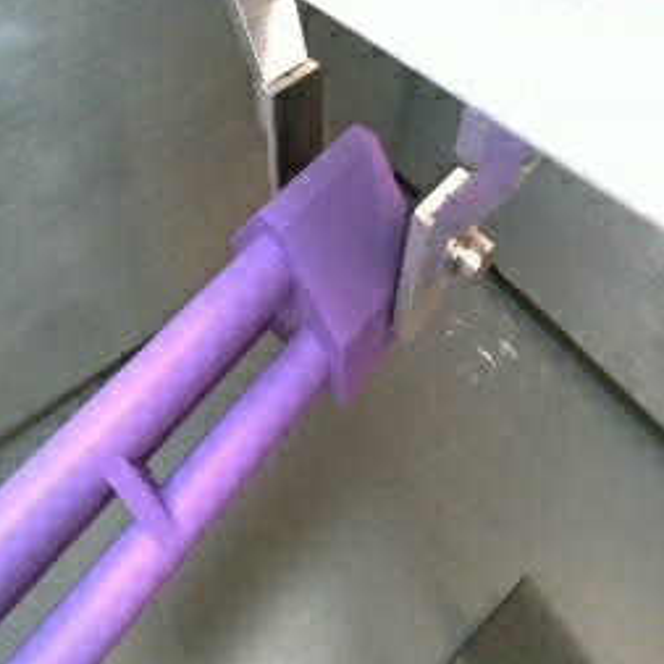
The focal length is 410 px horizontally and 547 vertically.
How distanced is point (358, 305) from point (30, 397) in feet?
0.689

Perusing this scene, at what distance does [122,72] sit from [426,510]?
25.4 centimetres

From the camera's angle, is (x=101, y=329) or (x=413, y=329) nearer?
(x=413, y=329)

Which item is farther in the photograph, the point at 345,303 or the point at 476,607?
the point at 476,607

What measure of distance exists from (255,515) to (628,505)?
0.196 metres

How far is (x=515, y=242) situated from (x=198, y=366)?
0.765ft

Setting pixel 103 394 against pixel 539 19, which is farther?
pixel 103 394

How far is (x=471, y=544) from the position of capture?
20.8 cm

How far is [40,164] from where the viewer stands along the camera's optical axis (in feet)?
0.731

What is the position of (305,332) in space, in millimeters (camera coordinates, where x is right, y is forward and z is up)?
(-9, 137, 0)

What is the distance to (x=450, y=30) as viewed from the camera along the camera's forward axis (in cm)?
7.0

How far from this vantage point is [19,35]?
214 millimetres

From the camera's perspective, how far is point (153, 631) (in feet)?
0.621

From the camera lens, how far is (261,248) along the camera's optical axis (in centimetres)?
12.2

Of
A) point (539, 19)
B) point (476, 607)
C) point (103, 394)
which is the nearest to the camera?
point (539, 19)

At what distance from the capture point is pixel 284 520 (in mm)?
213

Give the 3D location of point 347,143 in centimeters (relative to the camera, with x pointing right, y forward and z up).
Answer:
(0.5, 13.5, 4.7)

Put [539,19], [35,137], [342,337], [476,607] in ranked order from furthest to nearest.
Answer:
[35,137] > [476,607] > [342,337] > [539,19]

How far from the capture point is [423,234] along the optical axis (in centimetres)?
11.4

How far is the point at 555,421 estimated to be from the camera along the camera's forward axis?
0.787 feet

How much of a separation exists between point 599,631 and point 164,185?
0.292 meters

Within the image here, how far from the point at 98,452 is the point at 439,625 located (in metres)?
0.164

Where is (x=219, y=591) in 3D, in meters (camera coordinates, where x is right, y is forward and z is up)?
(-0.055, 0.197, -0.095)
